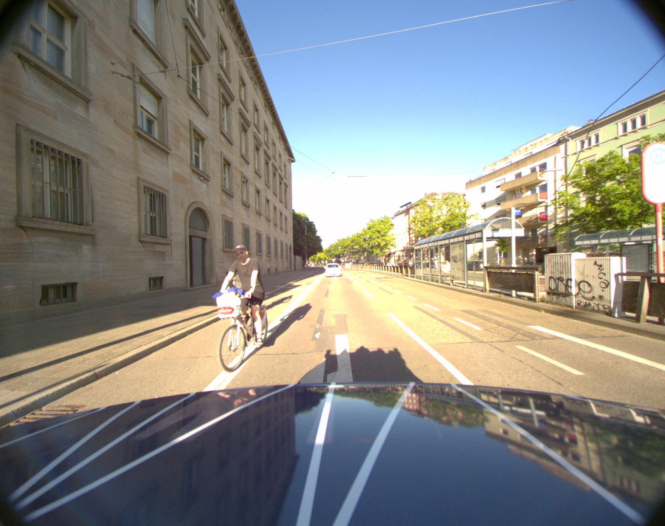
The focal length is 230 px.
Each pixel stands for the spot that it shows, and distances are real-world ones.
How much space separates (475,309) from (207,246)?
46.0 ft

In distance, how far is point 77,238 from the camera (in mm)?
6721

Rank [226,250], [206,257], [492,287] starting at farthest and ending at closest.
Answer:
1. [226,250]
2. [206,257]
3. [492,287]

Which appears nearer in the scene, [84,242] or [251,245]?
[84,242]

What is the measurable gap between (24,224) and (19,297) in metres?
1.73

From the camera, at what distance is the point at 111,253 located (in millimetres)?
7811

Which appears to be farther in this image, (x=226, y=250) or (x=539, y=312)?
(x=226, y=250)

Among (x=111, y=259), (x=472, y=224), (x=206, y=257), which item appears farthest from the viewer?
(x=472, y=224)

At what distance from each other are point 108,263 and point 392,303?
9.96 meters

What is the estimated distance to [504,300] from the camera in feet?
26.7

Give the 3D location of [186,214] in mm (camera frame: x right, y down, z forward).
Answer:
(-7367, -2566, 11708)

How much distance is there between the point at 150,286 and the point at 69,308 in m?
3.14

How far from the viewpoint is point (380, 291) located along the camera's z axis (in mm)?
12625

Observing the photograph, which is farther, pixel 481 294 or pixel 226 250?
pixel 226 250

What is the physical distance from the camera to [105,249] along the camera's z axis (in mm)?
7575

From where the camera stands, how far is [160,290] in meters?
10.0

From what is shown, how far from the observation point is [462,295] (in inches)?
403

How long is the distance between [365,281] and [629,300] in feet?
46.9

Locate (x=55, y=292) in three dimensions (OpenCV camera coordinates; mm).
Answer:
(-7658, 745, 6429)

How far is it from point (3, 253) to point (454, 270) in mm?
15088

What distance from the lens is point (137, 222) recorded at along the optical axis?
8.81 meters

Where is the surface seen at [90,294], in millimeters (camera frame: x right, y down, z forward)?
(-7396, 882, 7095)

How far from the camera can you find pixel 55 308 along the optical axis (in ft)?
20.8
